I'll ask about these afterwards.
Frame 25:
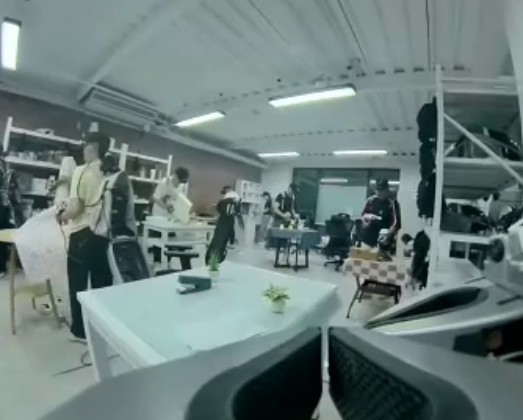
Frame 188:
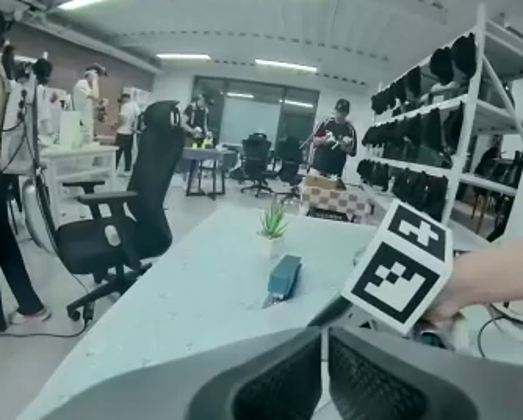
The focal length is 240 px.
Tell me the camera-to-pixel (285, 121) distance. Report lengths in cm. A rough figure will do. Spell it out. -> four hundred sixty-four centimetres
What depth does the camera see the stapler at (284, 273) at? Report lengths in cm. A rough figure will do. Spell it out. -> thirty-three centimetres
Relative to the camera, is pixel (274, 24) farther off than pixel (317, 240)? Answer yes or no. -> yes
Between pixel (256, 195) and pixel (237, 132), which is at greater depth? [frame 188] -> pixel (237, 132)
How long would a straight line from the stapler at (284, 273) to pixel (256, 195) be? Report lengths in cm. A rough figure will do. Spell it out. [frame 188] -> three hundred ninety-eight centimetres
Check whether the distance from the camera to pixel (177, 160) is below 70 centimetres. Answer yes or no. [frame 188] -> no
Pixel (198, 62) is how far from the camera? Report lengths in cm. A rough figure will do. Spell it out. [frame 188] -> four hundred seventy-two centimetres
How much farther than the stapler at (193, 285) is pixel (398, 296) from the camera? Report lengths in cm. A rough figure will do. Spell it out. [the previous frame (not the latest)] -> one hundred fifteen centimetres
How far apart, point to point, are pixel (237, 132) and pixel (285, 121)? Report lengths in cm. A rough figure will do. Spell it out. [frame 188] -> one hundred five centimetres
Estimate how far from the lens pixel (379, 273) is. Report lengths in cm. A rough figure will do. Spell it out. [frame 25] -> two hundred three centimetres
